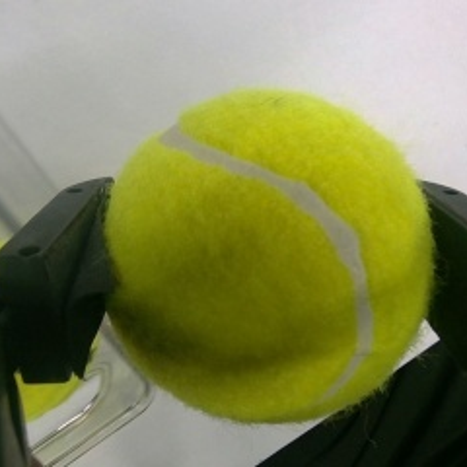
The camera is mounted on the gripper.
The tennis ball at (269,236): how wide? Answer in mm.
Maybe 64 mm.
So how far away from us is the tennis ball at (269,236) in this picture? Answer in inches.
The camera is 2.9 in from the tennis ball at (269,236).
